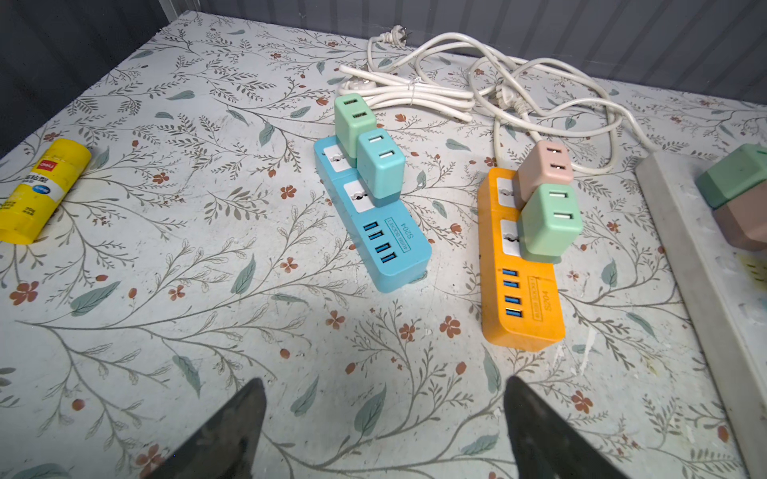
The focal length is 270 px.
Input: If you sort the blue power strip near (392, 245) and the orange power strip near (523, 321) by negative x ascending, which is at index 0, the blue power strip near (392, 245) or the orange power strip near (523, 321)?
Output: the orange power strip
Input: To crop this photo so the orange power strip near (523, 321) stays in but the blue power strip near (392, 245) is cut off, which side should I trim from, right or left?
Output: left
